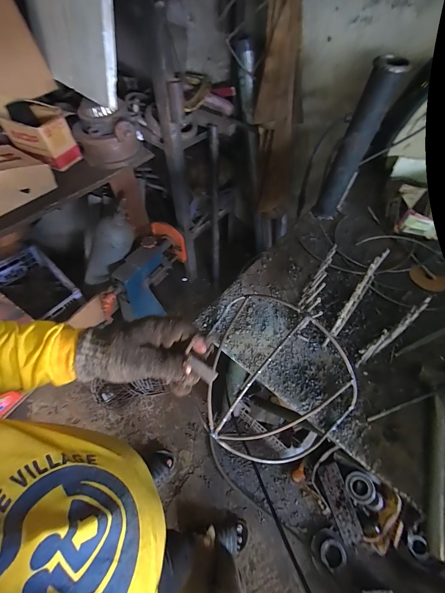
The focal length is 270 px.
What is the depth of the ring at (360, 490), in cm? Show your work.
Endpoints: (351, 472), (370, 503)
True span ≈ 12.4 cm
Span in the image = √((370 - 351)² + (503 - 472)²) = 36 px
Depth = focal length · true span / span in the image = 270 · 12.4 / 36 = 93.0 cm
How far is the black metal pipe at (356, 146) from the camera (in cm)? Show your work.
Endpoints: (395, 56), (315, 217)
True span ≈ 35.7 cm
Span in the image = √((395 - 315)² + (217 - 56)²) = 180 px
Depth = focal length · true span / span in the image = 270 · 35.7 / 180 = 53.5 cm
